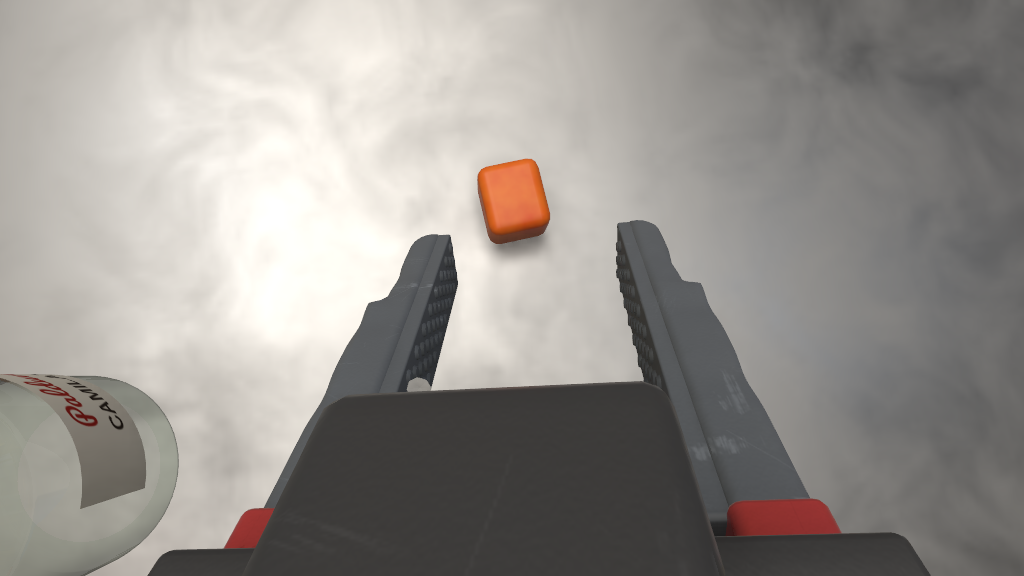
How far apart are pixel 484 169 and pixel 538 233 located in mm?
38

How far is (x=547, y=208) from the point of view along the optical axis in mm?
252

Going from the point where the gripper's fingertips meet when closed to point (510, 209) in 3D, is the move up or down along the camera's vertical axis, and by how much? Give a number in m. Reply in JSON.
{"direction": "up", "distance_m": 0.024}

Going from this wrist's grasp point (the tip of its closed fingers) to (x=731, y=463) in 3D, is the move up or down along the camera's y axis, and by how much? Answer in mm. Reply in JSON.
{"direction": "down", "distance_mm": 35}

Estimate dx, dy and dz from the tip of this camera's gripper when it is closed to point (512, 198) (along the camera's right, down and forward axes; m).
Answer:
(-0.006, -0.029, 0.082)

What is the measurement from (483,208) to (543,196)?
0.090 ft

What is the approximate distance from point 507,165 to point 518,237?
0.033 metres

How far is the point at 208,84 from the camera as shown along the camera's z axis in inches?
10.96

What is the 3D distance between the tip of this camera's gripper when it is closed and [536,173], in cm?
9.4

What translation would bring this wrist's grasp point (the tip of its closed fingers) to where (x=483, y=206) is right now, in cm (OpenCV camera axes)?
(-1.9, -2.6, 8.6)

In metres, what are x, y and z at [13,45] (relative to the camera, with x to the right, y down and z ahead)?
(-0.239, -0.116, 0.277)

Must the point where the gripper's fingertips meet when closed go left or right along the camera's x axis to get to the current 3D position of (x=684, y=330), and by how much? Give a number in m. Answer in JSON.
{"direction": "right", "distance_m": 0.026}

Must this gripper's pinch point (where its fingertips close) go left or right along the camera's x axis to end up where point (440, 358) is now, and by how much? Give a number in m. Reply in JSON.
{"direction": "left", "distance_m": 0.039}

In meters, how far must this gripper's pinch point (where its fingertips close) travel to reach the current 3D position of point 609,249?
0.115

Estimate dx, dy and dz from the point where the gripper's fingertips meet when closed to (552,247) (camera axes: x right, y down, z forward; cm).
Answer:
(1.3, -0.9, 10.6)

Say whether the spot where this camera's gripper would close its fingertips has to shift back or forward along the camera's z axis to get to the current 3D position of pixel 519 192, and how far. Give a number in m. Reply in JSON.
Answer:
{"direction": "forward", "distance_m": 0.082}

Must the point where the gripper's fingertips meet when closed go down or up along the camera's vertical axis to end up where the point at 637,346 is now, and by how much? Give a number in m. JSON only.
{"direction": "down", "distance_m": 0.023}

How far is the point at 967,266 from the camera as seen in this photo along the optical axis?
0.283 meters

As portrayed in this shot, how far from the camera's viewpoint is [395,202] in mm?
274

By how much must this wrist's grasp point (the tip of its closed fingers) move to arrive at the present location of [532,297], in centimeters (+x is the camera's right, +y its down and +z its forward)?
(0.3, 1.4, 10.2)
